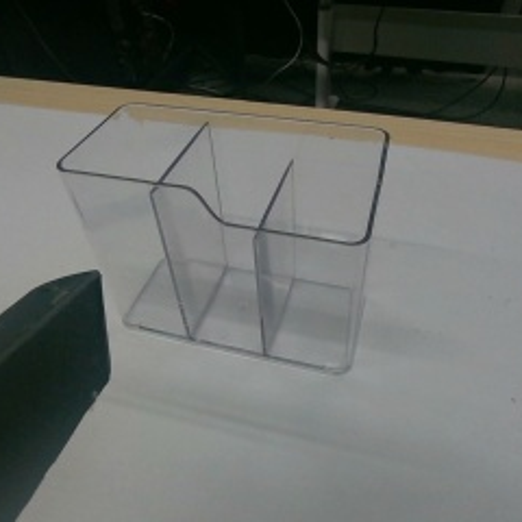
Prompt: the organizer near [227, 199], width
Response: 12.5 cm

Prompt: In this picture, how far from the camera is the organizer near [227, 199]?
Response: 25.2 cm

